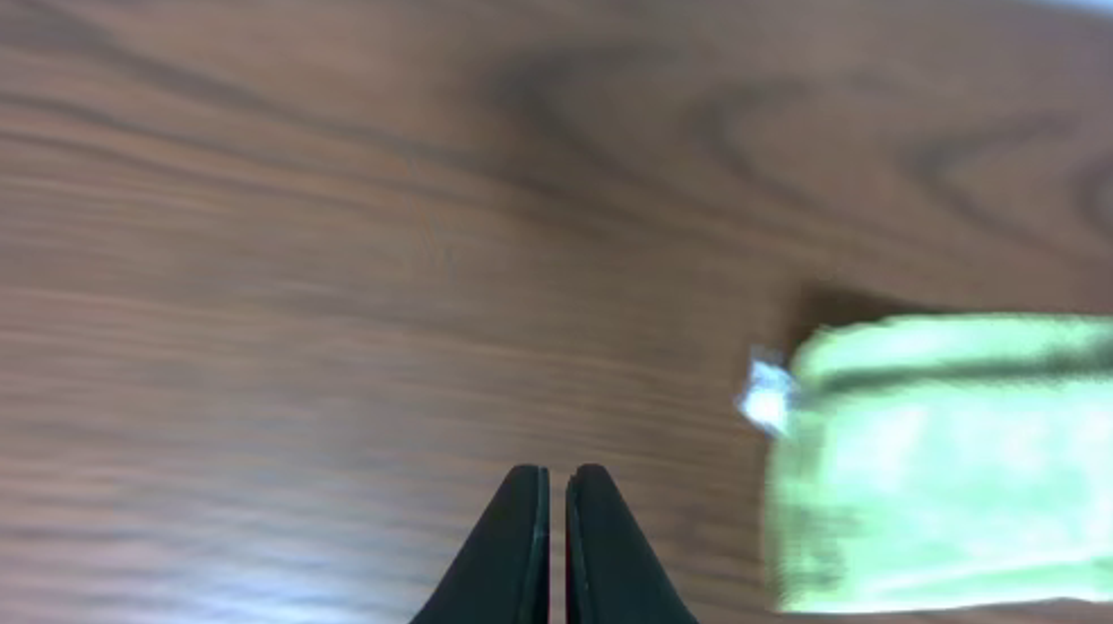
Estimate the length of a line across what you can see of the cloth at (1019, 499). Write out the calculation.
True size ~ 12.9 cm
Edge pixels: (1015, 315), (1022, 599)
Apparent size = sqrt((1022 - 1015)**2 + (599 - 315)**2) = 284 px
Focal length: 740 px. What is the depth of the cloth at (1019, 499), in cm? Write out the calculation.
Distance = focal length * true size / apparent size = 740 * 12.9 / 284 = 33.6 cm
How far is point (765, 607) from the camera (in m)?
0.31
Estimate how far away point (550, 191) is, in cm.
32.2
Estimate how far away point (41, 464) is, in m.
0.27
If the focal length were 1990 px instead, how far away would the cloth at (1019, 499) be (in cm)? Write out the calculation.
Distance = focal length * true size / apparent size = 1990 * 12.9 / 284 = 90.4 cm
